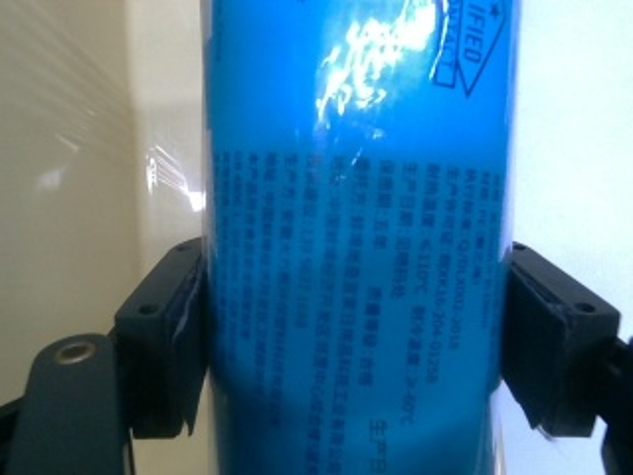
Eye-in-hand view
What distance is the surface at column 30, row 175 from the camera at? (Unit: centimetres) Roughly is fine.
18 cm
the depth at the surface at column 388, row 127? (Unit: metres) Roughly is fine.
0.06 m
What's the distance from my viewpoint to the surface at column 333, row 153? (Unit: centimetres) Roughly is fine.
6 cm
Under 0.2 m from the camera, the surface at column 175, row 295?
yes
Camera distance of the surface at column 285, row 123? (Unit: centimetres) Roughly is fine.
6 cm
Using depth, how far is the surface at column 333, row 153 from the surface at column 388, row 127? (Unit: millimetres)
9 mm
